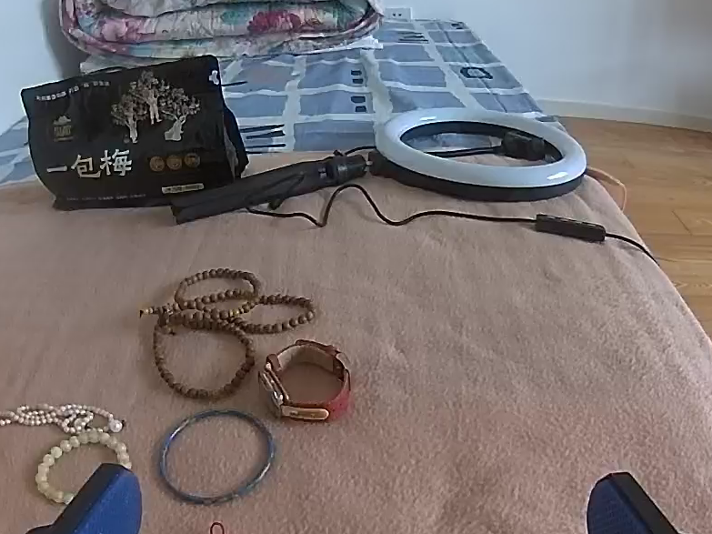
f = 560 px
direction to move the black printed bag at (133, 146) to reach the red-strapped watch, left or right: right
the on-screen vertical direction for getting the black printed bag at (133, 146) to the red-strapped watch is down
